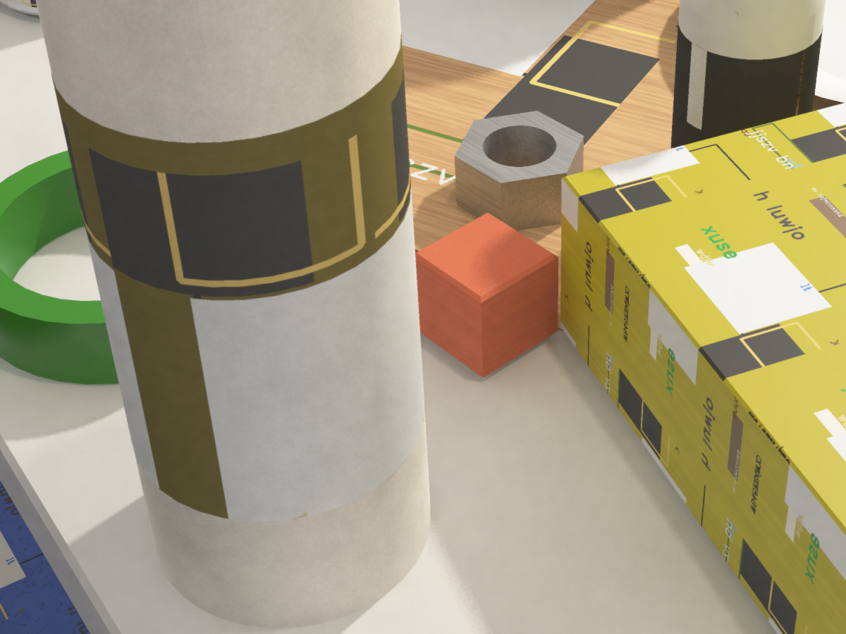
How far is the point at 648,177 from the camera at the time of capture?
0.48m

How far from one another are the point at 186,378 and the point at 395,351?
50mm

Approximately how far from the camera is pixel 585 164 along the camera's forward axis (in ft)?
1.91

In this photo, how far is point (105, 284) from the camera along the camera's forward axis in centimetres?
38.0

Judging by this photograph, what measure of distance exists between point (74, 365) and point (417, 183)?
0.466 ft

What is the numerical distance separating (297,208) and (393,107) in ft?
0.10

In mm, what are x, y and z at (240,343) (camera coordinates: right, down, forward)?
(-40, 6, 369)

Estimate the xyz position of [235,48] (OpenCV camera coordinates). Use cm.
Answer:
(-3.6, -5.2, 32.2)

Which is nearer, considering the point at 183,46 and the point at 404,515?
the point at 183,46

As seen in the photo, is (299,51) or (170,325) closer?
(299,51)

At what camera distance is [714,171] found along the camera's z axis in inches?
18.80

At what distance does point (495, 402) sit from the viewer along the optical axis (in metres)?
0.49

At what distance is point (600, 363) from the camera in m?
0.49

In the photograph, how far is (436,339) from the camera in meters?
0.51

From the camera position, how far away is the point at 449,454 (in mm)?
477

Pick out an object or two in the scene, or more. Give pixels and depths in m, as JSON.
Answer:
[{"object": "cube", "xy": [486, 294], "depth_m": 0.482}]

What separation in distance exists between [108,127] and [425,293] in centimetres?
17.7

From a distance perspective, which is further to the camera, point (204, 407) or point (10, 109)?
point (10, 109)
